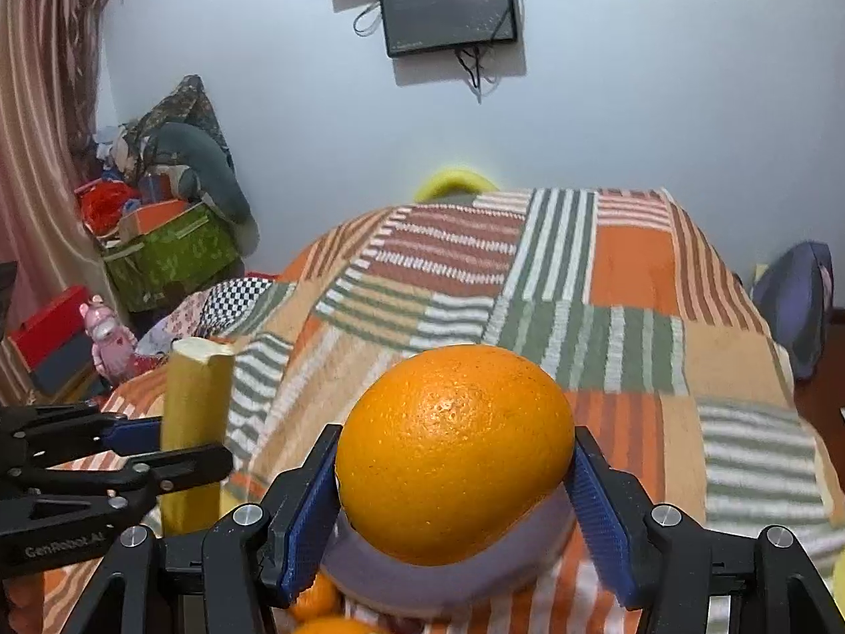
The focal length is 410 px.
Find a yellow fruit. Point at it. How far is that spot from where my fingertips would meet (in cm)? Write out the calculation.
Where the fingertips would meet: pixel (457, 447), depth ≈ 12.9 cm
Yellow fruit: pixel (459, 438), depth ≈ 8.8 cm
Forward = object depth − fingertip depth = 8.8 − 12.9 = -4.1 cm
Right of the fingertips ≈ 0.0 cm
Down from the fingertips ≈ -1.4 cm
Total distance = √(forward² + right² + down²) = √((-4.1)² + 0.0² + (-1.4)²) = 4.3 cm
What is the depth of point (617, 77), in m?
0.98
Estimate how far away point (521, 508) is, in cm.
9.1
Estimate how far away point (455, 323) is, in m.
0.46
